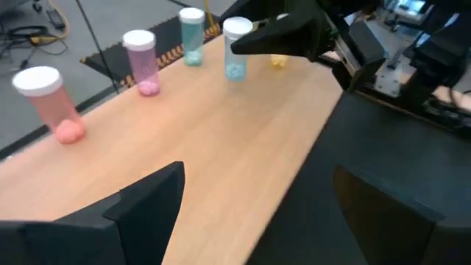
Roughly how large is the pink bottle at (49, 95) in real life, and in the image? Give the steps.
Actual size ≈ 6.5 cm
Opposite edges: (28, 69), (83, 137)
Apparent size = √((83 - 28)² + (137 - 69)²) = 87 px
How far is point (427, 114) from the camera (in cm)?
51.3
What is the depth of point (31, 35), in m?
2.032
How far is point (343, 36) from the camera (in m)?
0.188
